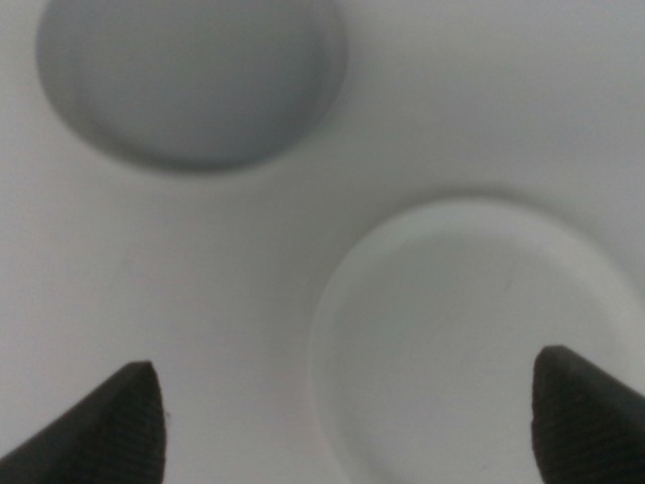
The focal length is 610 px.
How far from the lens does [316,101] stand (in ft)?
1.277

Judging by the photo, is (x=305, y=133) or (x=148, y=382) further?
(x=305, y=133)

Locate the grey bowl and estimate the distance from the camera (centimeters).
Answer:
[190,74], 39.0 centimeters

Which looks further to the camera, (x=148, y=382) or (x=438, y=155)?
(x=438, y=155)

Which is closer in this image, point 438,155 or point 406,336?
point 406,336

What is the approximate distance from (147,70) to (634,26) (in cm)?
34.0

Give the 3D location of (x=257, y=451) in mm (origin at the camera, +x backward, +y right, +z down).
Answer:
(-318, -34, 109)

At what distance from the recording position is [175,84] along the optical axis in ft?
1.270

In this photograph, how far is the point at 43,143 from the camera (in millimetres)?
368

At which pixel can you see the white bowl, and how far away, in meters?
[481,335], 0.344 meters

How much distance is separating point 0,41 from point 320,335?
27.5cm

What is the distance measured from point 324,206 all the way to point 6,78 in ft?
0.697

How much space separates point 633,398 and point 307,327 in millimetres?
255

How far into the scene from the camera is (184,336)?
1.101 ft

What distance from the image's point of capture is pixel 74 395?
1.056 ft

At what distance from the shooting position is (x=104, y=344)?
332mm

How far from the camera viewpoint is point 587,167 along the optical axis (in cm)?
38.6

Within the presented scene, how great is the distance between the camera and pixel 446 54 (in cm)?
41.2

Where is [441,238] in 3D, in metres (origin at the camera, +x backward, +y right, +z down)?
(-0.363, 0.071, -0.002)
